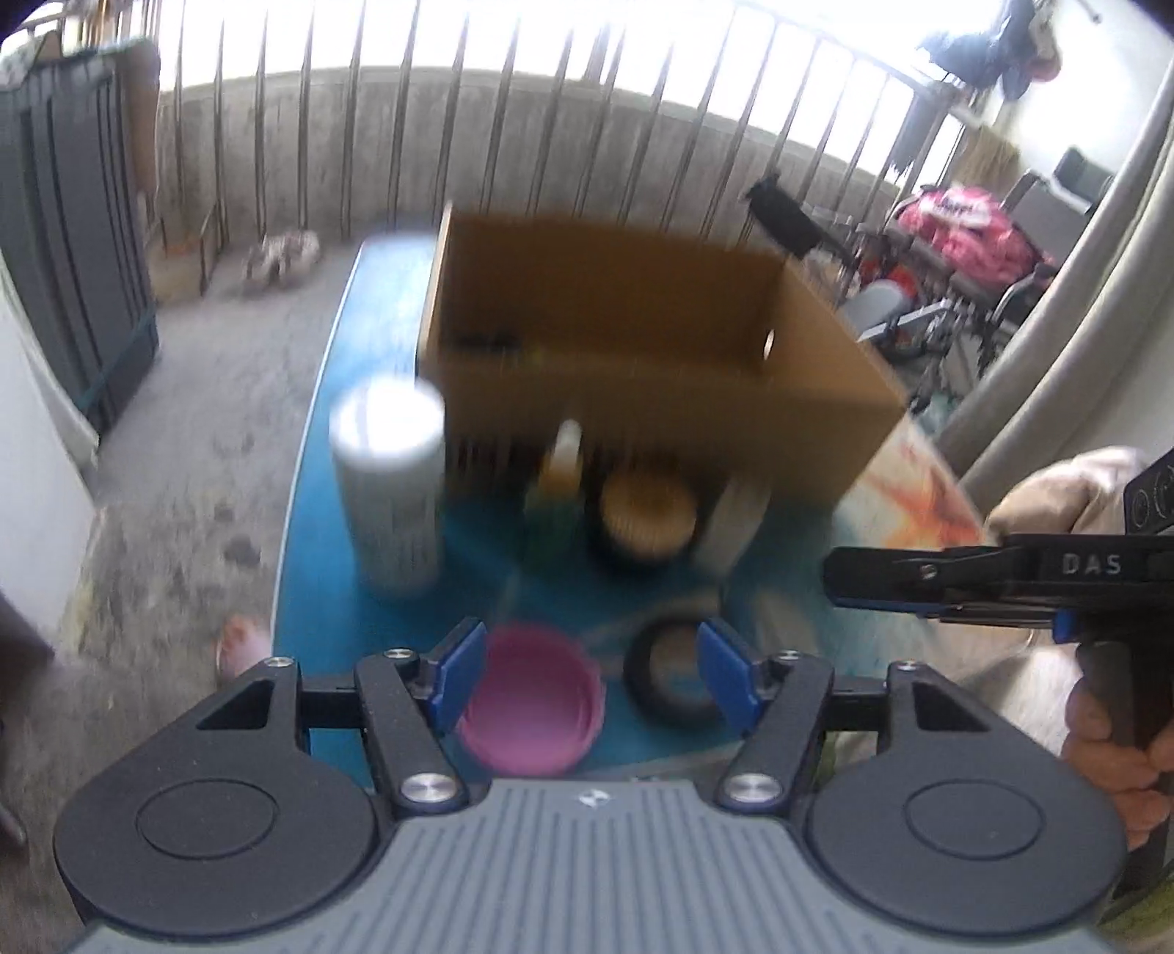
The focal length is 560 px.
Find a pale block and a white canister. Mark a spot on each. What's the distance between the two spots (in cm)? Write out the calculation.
Pale block: at (733, 524), depth ≈ 30.7 cm
White canister: at (389, 484), depth ≈ 20.4 cm
Offset across the image ≈ 16.0 cm
Depth offset = 30.7 - 20.4 = 10.3 cm
Straight-line distance = sqrt(offset across the image^2 + depth offset^2) = sqrt(16.0^2 + 10.3^2) = 19.0 cm
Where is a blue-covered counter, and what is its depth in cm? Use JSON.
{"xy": [321, 502], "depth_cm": 29.1}
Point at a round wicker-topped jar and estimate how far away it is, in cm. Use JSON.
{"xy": [646, 513], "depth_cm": 29.2}
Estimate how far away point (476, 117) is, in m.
1.25
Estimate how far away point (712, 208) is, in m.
1.51
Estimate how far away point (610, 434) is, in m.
0.29
